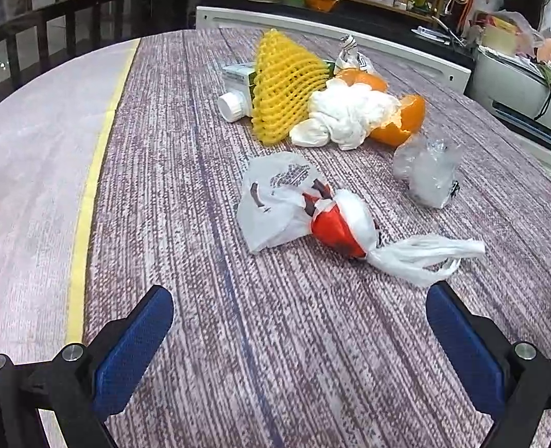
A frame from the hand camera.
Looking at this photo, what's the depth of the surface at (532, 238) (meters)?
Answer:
That's 0.217 m.
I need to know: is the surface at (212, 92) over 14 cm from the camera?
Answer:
yep
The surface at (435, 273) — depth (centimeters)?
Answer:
It's 17.4 cm away.
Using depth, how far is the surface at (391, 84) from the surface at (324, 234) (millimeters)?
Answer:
The distance is about 353 mm.
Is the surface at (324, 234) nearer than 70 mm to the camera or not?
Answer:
nope
